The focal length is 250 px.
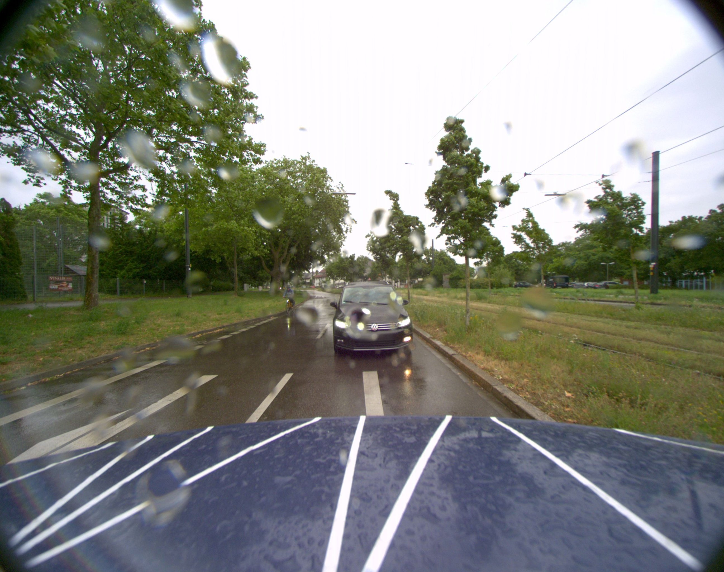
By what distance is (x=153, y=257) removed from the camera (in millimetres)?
21918

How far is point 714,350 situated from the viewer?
5.47 m

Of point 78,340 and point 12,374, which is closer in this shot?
point 12,374

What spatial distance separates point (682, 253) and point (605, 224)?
29683 mm

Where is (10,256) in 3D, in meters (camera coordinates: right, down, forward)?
(-18.84, -1.74, 13.57)

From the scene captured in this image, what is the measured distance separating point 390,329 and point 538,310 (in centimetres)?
1270

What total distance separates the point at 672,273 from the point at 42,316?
5707 centimetres

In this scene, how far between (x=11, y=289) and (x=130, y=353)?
14.2 meters

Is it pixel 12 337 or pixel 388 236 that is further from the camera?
pixel 388 236

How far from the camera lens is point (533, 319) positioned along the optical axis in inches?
407

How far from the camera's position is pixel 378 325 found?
5209mm

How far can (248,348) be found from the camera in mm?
7061

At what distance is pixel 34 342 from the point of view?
6.27 m

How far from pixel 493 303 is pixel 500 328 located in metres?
12.2

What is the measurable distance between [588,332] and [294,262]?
36.0m

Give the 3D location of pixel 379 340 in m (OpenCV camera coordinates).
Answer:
(0.32, 1.03, 5.06)

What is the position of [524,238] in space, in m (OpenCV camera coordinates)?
(11.56, -3.58, 18.18)

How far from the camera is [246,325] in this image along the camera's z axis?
11.4 metres

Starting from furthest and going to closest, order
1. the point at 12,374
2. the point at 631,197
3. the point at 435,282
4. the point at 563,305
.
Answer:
the point at 435,282 → the point at 563,305 → the point at 631,197 → the point at 12,374

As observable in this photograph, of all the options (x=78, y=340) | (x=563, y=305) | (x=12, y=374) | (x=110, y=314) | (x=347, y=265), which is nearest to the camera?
(x=12, y=374)

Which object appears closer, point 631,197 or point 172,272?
point 631,197

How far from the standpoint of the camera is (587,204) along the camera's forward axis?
12352 millimetres

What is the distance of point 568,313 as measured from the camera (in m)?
12.3
